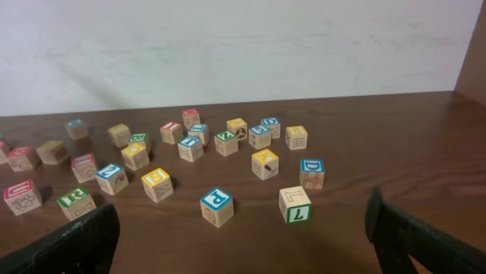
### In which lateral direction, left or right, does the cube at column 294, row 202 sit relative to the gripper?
right

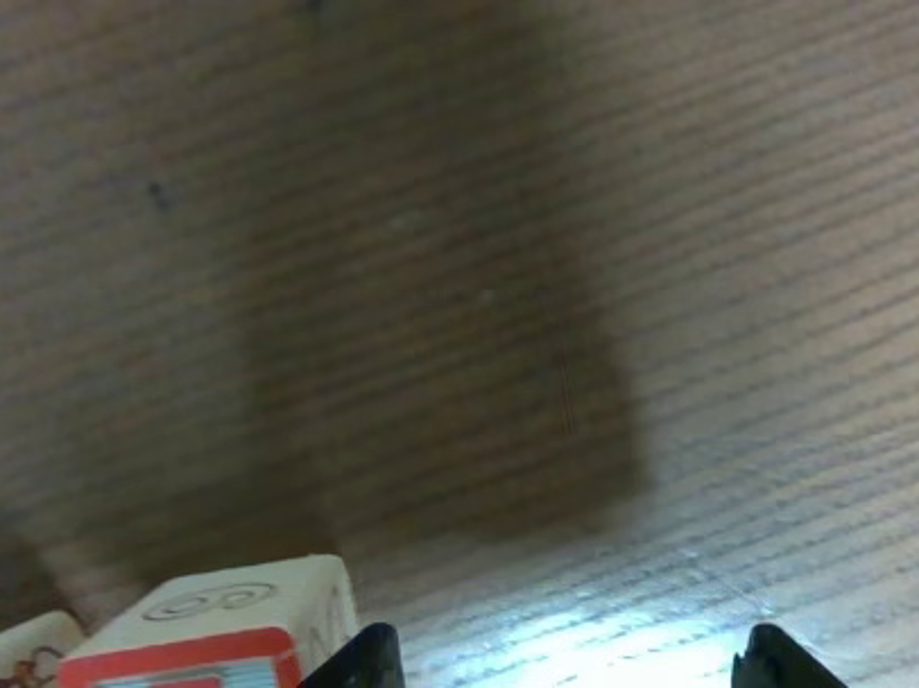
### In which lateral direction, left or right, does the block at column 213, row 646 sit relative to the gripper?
left

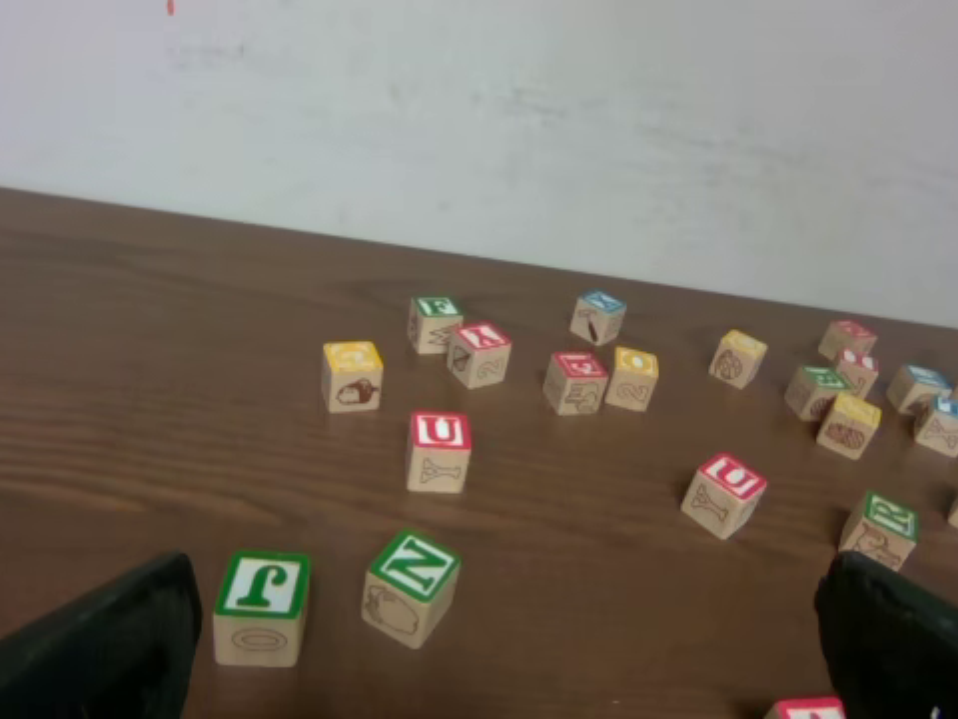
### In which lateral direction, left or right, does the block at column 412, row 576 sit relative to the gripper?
left

